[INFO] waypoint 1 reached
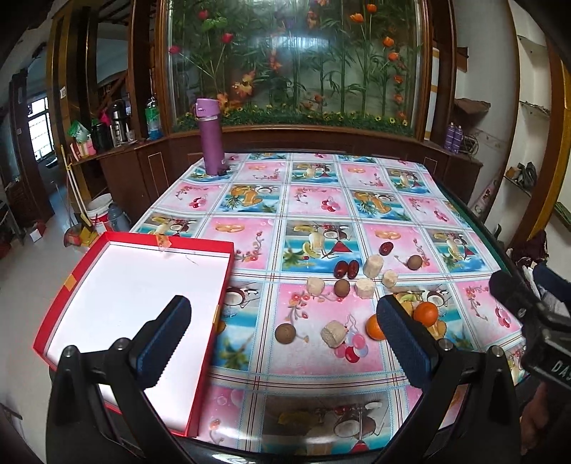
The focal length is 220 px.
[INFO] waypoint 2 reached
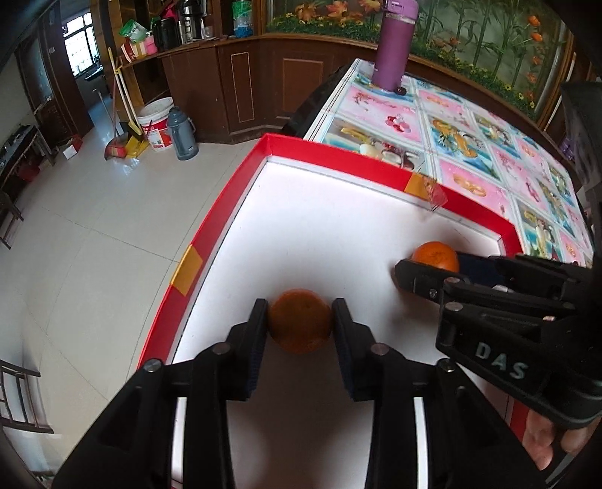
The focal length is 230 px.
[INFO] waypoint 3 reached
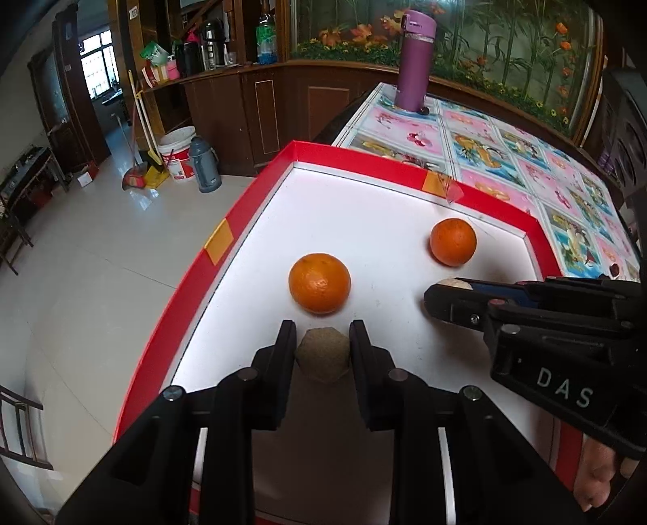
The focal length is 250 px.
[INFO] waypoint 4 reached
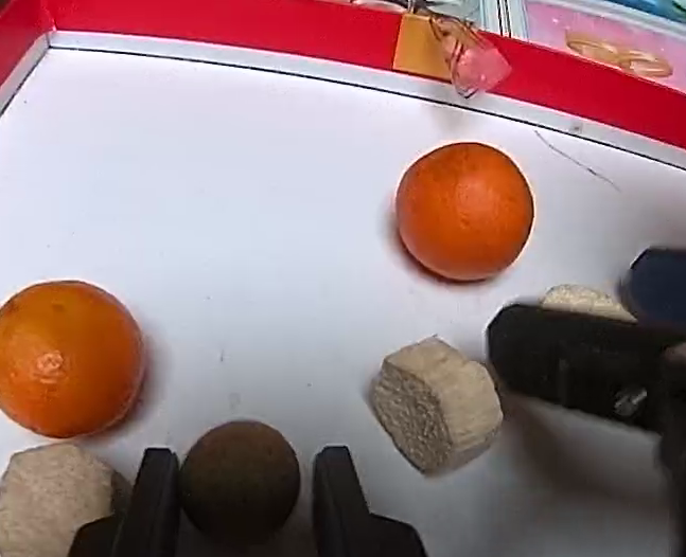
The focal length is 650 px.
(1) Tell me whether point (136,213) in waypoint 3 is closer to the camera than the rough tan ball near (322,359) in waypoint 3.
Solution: No
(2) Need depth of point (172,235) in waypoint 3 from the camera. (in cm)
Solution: 117.4cm.
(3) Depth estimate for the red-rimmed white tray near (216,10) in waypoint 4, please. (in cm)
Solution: It's about 19.1cm away.
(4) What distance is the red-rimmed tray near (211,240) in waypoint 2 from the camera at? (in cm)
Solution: Its depth is about 13.0cm.
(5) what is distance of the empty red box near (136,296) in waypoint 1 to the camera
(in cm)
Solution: It's 23.6cm away.
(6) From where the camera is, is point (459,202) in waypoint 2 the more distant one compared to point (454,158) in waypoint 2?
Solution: No
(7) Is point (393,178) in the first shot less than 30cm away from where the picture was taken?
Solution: No
